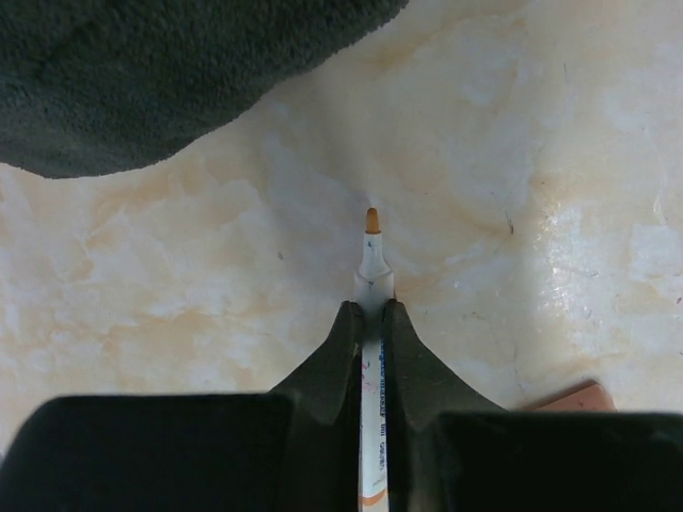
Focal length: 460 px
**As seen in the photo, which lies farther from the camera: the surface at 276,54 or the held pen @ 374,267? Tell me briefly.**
The held pen @ 374,267, it's more distant.

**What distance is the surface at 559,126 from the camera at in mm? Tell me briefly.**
It's roughly 119 millimeters from the lens.

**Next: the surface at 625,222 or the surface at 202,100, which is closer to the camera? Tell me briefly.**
Closer: the surface at 202,100

